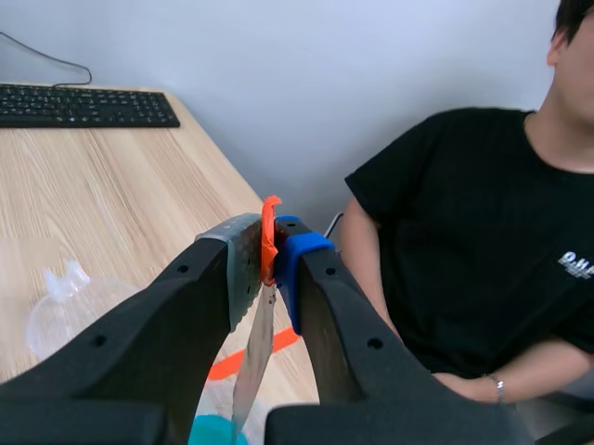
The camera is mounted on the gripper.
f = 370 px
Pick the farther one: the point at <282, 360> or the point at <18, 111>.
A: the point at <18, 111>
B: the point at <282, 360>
A
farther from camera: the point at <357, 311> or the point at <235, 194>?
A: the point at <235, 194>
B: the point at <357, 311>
A
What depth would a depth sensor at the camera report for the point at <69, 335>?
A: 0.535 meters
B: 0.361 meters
B
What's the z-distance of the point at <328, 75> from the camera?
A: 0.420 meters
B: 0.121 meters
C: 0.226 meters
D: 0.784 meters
D
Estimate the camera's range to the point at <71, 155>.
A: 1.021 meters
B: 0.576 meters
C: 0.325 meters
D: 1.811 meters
B
